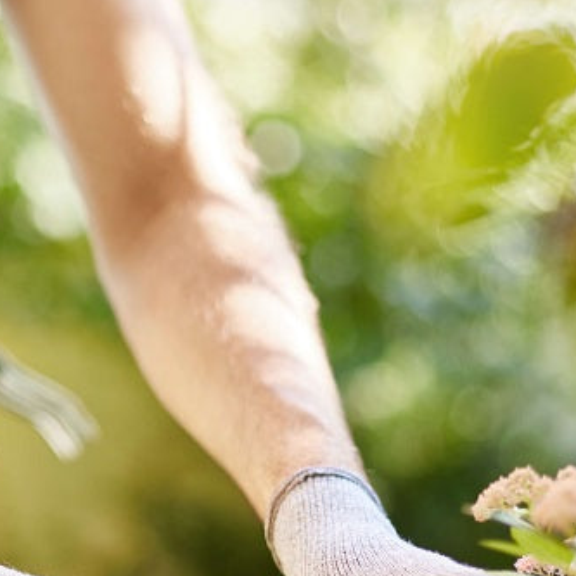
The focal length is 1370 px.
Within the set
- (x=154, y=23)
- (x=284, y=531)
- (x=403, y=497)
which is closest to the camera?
(x=284, y=531)

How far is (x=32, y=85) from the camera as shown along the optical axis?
1.50m

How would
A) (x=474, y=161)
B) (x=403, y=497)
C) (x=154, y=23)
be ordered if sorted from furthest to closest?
(x=403, y=497), (x=154, y=23), (x=474, y=161)

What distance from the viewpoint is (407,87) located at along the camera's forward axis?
16.1 feet

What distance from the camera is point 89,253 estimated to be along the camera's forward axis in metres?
4.16

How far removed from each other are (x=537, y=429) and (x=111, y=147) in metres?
2.94

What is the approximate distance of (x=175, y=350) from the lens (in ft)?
4.38

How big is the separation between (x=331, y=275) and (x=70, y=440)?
7.54 ft

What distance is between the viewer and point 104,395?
423 cm

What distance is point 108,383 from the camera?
424cm

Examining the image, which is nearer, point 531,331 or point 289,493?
point 289,493

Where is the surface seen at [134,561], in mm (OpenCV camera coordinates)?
(-482, 856, 4256)

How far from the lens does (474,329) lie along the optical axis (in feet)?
14.2

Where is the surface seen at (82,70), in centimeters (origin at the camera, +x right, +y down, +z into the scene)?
(-22, -23, 144)

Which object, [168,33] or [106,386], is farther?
[106,386]

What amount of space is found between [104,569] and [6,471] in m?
0.45

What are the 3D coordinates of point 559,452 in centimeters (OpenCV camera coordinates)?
(81, 49, 414)

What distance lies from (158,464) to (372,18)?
1870 mm

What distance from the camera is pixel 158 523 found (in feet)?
13.9

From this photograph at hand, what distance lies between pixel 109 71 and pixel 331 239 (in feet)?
9.37

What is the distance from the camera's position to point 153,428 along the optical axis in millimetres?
4294

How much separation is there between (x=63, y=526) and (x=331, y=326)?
1067mm

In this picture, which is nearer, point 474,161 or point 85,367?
point 474,161
